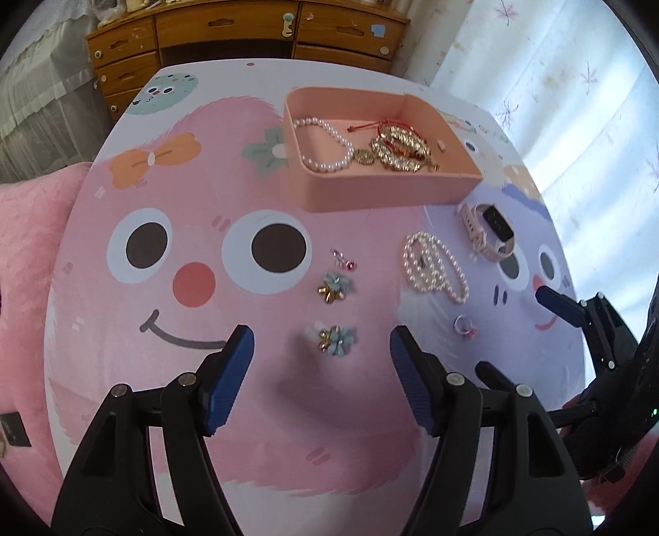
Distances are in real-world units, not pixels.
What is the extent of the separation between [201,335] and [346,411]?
0.369ft

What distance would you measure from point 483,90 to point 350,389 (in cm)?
63.6

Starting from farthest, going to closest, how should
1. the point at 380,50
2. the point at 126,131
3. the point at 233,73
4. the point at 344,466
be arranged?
1. the point at 380,50
2. the point at 233,73
3. the point at 126,131
4. the point at 344,466

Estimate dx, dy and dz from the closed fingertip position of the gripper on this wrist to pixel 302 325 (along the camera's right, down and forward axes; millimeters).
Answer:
(-14, 11, 40)

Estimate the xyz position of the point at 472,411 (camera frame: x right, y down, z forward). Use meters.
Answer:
(0.045, 0.046, 0.057)

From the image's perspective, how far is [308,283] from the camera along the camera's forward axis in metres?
0.18

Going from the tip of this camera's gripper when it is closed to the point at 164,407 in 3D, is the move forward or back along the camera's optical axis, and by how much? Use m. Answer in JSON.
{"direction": "back", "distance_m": 0.074}

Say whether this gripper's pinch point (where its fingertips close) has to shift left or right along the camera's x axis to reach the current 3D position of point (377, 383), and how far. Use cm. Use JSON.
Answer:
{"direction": "right", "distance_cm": 3.9}

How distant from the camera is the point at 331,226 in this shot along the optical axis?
0.20m

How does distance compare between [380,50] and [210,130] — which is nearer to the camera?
[210,130]

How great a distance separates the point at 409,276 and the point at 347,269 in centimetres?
5.3

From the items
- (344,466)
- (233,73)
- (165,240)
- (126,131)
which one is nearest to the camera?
(344,466)

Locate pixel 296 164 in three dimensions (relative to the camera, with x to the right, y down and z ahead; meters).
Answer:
(-0.020, -0.071, 0.183)

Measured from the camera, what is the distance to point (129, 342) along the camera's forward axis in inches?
5.50

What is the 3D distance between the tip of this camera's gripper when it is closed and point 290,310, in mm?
49

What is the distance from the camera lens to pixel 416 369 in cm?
8.2

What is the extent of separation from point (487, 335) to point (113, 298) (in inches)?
12.72

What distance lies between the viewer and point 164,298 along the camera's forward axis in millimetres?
159

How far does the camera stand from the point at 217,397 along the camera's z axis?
0.230 feet

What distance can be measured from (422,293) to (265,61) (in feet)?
1.33

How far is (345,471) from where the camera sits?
132 mm

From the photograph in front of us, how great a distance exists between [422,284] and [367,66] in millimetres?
845

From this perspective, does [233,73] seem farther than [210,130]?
Yes

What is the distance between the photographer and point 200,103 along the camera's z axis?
0.25 meters

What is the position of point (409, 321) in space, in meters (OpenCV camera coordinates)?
(0.067, 0.049, 0.185)

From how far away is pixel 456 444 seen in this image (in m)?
0.05
